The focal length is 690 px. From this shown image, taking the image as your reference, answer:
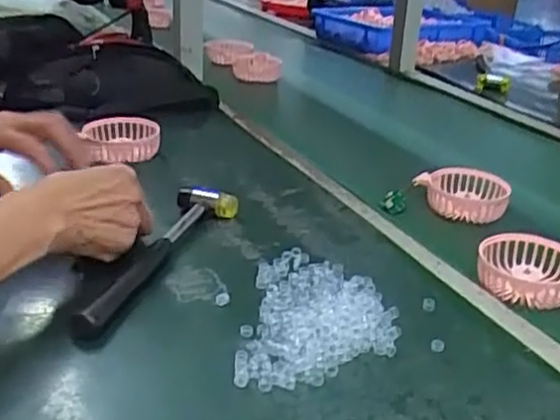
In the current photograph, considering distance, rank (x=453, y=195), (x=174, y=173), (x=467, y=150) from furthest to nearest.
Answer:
(x=467, y=150), (x=174, y=173), (x=453, y=195)

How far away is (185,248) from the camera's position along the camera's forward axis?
661mm

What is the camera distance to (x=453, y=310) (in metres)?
0.567

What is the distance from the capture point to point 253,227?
70.7cm

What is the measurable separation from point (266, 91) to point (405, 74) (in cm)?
28.4

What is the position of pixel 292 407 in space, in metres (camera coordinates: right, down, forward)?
(0.009, 0.132, 0.459)

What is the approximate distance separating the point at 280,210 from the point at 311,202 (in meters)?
0.047

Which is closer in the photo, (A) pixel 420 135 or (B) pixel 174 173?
(B) pixel 174 173

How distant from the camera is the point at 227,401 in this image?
46.1 cm

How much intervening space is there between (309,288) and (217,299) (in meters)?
0.078

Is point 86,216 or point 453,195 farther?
point 453,195

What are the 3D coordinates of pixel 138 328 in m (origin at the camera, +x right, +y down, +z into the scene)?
(-0.110, 0.092, 0.540)

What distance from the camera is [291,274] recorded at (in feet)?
1.988

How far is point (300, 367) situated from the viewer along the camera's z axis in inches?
19.18

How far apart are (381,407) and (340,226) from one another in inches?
11.07

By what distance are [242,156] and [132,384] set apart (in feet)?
1.514

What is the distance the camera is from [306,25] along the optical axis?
2.040m

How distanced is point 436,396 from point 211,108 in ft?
2.233

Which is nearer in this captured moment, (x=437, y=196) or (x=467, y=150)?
(x=437, y=196)

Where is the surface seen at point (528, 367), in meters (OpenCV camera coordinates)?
(0.186, 0.117, 0.506)

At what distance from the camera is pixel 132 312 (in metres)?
0.552

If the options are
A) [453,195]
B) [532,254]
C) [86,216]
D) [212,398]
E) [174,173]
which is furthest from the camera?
[174,173]

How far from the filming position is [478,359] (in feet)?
1.660
